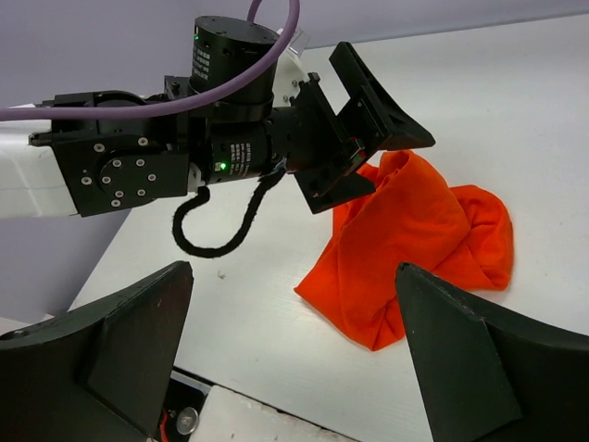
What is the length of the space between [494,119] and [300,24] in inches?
19.46

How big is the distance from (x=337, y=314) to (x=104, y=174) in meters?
0.31

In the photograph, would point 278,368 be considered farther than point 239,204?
No

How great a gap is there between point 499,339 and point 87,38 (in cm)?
80.8

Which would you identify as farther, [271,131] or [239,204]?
[239,204]

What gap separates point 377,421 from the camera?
0.38 metres

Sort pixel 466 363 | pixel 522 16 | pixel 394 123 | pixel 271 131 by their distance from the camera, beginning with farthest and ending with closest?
pixel 522 16 → pixel 394 123 → pixel 271 131 → pixel 466 363

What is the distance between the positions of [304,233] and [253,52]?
0.35 meters

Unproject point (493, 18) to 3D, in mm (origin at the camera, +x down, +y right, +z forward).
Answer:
(-376, 368, 670)

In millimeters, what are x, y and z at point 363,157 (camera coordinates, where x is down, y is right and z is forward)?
(-52, 57, 302)

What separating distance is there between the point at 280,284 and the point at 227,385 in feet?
0.48

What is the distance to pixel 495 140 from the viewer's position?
51.4cm

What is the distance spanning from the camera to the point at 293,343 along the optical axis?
45.6 cm

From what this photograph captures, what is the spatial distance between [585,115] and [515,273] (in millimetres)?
256

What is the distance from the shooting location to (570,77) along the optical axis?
0.53 metres

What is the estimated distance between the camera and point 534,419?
63 mm

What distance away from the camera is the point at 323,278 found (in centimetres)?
46.5

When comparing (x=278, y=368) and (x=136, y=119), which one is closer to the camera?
(x=136, y=119)

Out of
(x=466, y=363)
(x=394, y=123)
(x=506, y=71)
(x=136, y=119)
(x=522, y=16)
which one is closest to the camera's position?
(x=466, y=363)

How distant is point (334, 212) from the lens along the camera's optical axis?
49.9 centimetres

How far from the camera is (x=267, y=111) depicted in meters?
0.26

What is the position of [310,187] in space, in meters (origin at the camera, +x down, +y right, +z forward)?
(-0.031, 0.015, 0.346)

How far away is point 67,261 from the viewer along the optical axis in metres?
0.67
